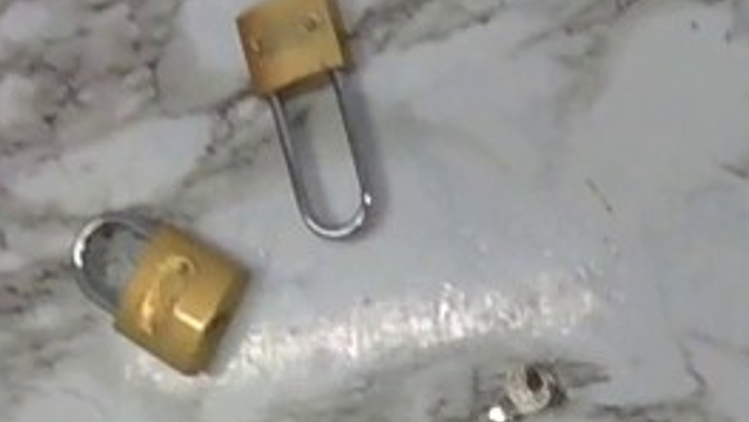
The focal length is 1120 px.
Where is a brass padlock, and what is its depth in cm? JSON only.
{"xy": [180, 292], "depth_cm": 33.3}
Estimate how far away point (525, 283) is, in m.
0.316
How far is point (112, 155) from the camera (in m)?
0.355
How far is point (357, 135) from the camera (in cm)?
33.0
